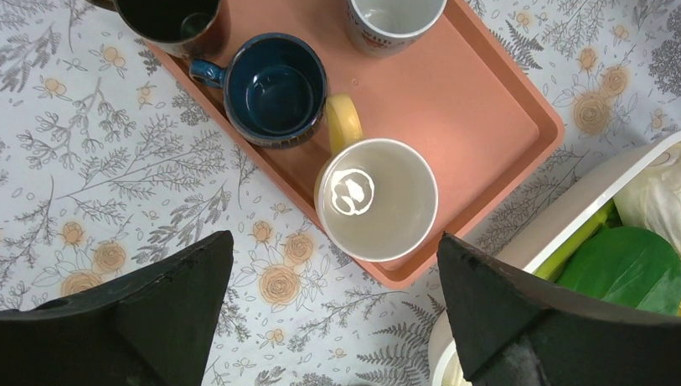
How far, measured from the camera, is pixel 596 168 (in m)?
0.364

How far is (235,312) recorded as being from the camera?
0.350 m

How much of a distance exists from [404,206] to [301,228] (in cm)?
11.7

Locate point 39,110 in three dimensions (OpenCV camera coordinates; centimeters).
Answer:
(-26.9, -7.4, 31.7)

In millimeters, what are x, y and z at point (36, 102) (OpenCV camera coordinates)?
(-272, -80, 316)

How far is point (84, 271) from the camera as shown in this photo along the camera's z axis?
331mm

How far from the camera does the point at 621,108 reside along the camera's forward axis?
0.380 m

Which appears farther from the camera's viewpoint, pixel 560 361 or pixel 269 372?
pixel 269 372

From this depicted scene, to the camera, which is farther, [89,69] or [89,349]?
[89,69]

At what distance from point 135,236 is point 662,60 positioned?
56.6 cm

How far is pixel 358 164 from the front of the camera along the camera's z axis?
32.6 centimetres

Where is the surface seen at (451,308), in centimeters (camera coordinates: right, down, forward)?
(4.0, 4.1, 12.8)

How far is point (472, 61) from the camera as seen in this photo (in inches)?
13.44

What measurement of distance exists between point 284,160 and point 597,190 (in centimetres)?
27.5

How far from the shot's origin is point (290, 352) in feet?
1.179

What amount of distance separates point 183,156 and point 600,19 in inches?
17.34

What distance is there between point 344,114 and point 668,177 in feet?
0.910

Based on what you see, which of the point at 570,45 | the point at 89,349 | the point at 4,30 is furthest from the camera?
the point at 570,45

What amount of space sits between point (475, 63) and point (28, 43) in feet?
1.326

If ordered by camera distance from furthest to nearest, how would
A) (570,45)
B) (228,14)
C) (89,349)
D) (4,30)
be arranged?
1. (570,45)
2. (4,30)
3. (228,14)
4. (89,349)

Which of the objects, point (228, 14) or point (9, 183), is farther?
point (9, 183)

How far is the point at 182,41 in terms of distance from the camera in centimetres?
22.8

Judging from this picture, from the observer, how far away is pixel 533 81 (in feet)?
1.205
